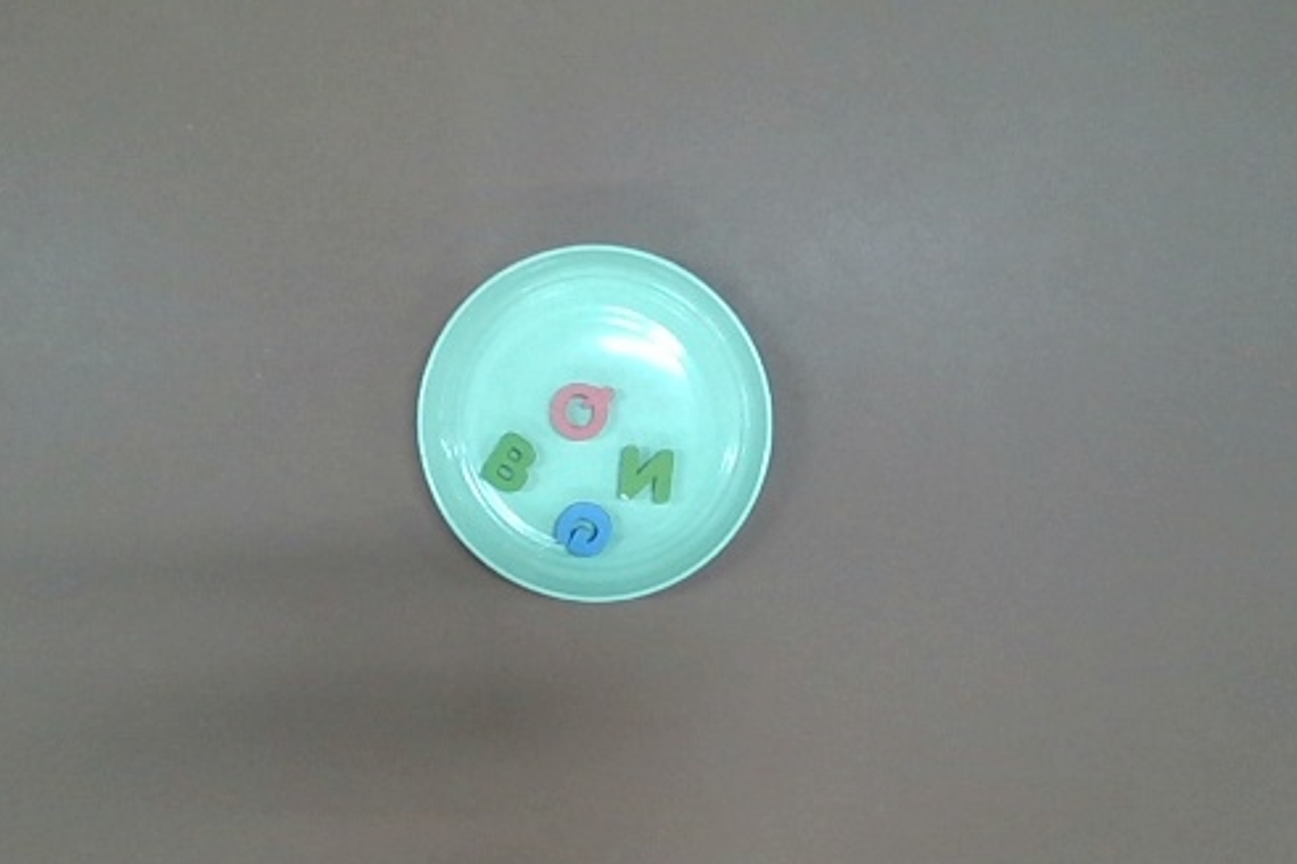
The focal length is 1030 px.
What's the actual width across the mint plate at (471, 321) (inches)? Approximately 7.8 in
